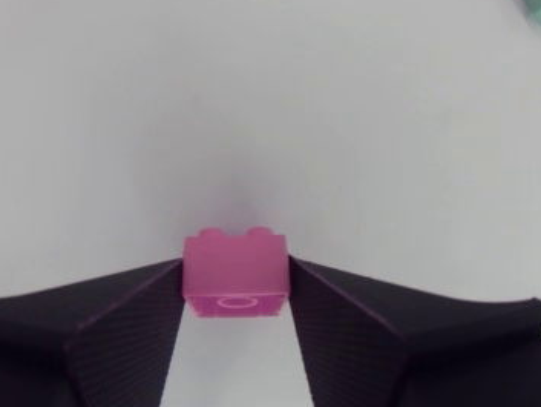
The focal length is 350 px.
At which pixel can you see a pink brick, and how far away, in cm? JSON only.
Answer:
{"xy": [236, 277], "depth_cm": 12.5}

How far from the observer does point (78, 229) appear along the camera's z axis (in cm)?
12.8

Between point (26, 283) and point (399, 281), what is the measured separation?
163 mm

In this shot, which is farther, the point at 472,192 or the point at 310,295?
the point at 472,192

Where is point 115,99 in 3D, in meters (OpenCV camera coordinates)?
(-0.063, -0.042, 0.127)

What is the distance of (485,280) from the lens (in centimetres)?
14.3

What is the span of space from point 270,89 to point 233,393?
12.8 cm

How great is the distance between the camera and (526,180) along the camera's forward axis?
14.4 cm

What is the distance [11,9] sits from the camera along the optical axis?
12.0cm

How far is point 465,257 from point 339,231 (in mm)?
64

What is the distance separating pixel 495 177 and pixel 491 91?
42 mm

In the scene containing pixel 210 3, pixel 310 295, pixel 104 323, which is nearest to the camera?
pixel 104 323

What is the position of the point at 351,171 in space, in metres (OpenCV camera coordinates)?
(0.032, -0.012, 0.136)

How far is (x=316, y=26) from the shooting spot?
0.133 metres

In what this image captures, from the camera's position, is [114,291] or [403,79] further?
[403,79]

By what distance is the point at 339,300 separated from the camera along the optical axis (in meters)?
0.084

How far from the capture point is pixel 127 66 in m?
0.127

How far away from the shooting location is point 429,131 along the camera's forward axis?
138 mm
